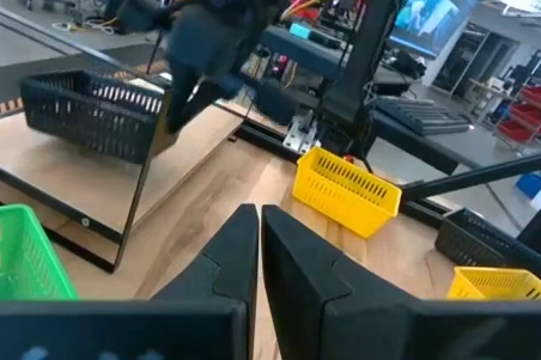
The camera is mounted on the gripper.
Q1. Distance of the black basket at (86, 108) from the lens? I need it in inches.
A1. ~14.0 in.

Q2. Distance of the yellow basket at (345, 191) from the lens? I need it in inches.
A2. ~21.0 in.

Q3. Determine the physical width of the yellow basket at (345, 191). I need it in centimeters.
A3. ~13.9 cm.

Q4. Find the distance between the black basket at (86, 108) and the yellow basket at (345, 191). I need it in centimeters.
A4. ~35.6 cm.

